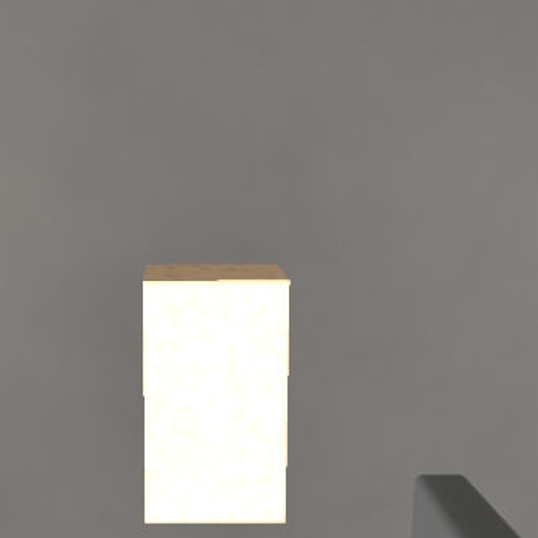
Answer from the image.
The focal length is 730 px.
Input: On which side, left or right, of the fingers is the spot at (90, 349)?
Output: I'd say left.
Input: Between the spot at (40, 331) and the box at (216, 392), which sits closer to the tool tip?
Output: It's the box.
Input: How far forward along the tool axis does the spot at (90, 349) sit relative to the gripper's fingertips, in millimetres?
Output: The spot at (90, 349) is 89 mm ahead.
